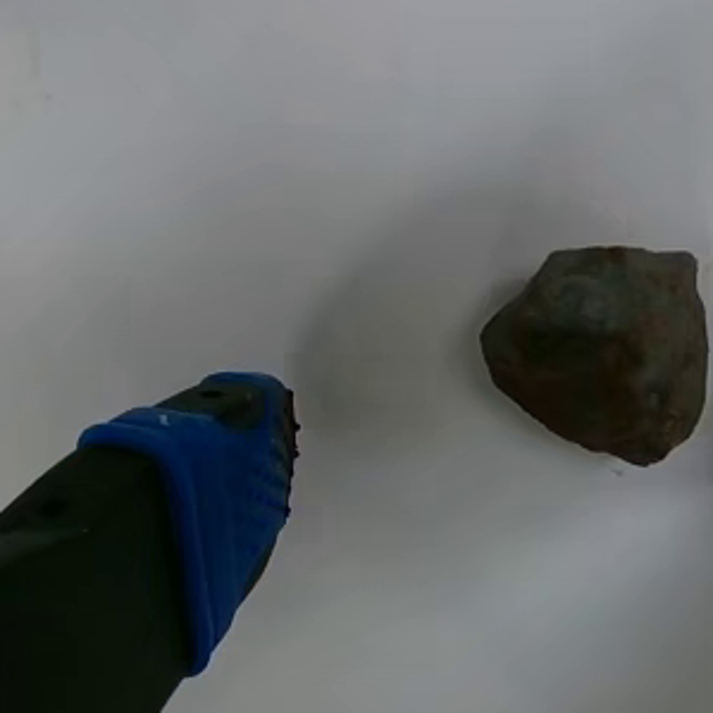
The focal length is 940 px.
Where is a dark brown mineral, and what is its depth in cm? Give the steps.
Position in the image: (602, 351)
Edges: (479, 340), (707, 364)
Apparent span = √((707 − 479)² + (364 − 340)²) = 229 px
True span ≈ 2.6 cm
Distance from the camera = focal length × true span / apparent span = 940 × 2.6 / 229 = 10.7 cm
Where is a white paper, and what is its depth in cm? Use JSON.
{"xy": [676, 34], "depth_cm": 10.0}
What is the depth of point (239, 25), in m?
0.102
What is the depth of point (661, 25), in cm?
9.9
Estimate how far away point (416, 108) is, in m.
0.105
